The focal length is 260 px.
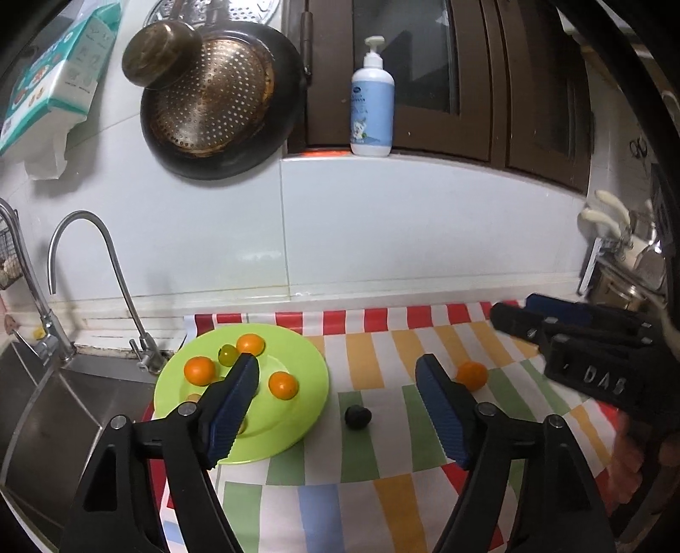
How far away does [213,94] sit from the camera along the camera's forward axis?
21.0cm

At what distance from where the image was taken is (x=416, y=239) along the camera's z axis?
0.383 meters

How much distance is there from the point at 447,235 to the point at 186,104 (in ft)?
1.355

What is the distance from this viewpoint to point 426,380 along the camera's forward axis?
0.101m

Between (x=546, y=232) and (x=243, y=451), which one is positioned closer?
(x=243, y=451)

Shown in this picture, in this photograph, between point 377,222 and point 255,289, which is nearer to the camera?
point 377,222

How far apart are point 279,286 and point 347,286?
0.343 ft

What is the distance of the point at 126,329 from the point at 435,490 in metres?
0.539

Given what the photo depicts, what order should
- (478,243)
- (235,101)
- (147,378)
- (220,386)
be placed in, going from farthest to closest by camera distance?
(478,243), (147,378), (235,101), (220,386)

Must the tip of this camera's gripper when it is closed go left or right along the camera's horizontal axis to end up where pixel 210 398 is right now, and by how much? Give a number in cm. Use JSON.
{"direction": "left", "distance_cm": 4.5}

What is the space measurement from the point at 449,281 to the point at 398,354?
0.168 m

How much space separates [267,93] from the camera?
0.729 feet

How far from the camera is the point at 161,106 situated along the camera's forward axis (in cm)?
20.4

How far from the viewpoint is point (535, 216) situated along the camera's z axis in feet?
1.248

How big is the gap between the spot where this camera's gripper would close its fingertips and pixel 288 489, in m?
0.165

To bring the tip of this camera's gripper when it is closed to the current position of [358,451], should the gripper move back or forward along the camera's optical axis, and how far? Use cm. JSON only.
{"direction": "forward", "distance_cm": 9.4}

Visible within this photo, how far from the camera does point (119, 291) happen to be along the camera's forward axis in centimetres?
35.8

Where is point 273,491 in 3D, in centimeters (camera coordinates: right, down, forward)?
(-5.8, 18.6, 18.2)

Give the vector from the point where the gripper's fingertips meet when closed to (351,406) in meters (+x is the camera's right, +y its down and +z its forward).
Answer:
(0.015, 0.089, 0.125)

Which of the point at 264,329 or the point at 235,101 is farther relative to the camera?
the point at 264,329

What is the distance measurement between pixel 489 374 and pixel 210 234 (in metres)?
0.441

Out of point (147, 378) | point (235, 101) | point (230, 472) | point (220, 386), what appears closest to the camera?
point (220, 386)

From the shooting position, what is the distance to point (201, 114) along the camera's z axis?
22.1 centimetres

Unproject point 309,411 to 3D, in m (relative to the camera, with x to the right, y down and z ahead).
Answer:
(-0.029, 0.128, 0.252)

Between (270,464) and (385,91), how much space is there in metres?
0.460

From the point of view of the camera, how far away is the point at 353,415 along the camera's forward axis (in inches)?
9.60

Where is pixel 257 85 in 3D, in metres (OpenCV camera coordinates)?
(-0.088, -0.224, 0.214)
